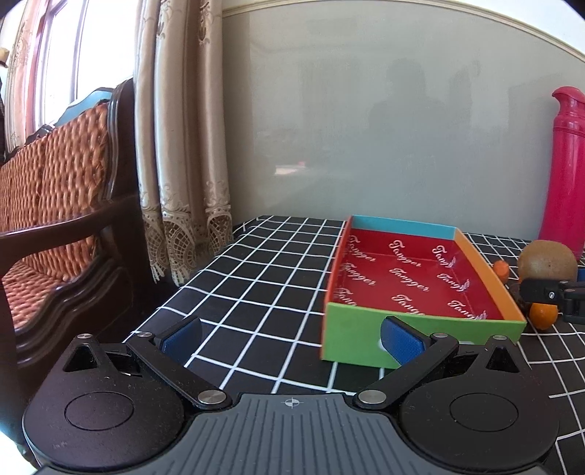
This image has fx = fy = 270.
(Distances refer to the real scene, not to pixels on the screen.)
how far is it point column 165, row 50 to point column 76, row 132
0.408 m
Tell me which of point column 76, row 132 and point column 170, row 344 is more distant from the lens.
point column 76, row 132
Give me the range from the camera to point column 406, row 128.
0.501 m
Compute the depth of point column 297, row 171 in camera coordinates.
0.603 m
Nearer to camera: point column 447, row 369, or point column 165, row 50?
point column 447, row 369
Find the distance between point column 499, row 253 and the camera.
0.406 m
